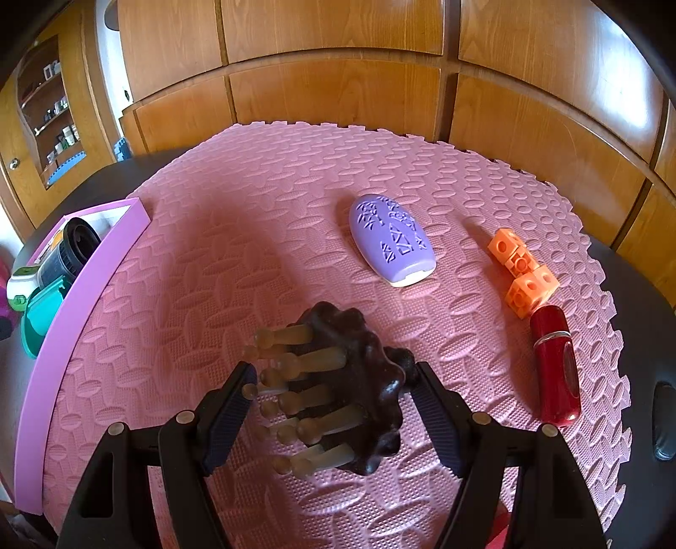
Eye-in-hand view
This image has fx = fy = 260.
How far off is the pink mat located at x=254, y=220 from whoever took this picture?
19.7 cm.

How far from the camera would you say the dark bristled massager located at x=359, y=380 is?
Maybe 7.3 cm.

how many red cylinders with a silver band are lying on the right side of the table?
just one

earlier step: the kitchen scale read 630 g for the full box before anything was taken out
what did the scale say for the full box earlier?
630 g

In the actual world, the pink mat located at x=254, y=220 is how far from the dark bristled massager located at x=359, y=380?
That's roughly 16.6 cm.

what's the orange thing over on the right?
linked toy cubes

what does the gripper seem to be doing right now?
it's gripping a dark knobbly object with pale bristles over the table.

